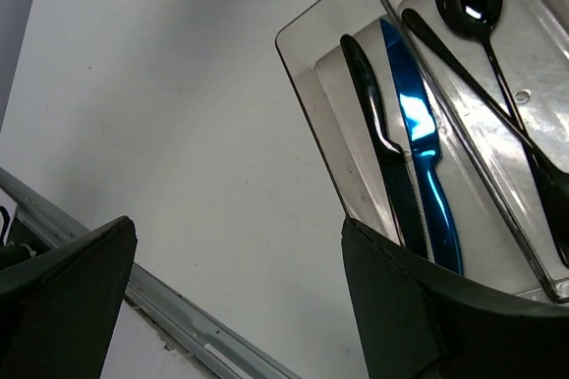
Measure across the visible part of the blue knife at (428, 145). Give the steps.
Actual size ≈ 1.9 cm
Endpoints: (411, 149), (439, 143)
Apparent size = √((439 - 411)² + (149 - 143)²) = 29 px
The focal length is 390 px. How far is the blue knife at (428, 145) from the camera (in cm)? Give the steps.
Depth = focal length × actual size / apparent size = 390 × 1.9 / 29 = 25.6 cm
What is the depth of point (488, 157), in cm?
25.0
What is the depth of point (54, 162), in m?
0.580
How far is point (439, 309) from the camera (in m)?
0.073
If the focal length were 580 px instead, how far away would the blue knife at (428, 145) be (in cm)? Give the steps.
Depth = focal length × actual size / apparent size = 580 × 1.9 / 29 = 38.0 cm
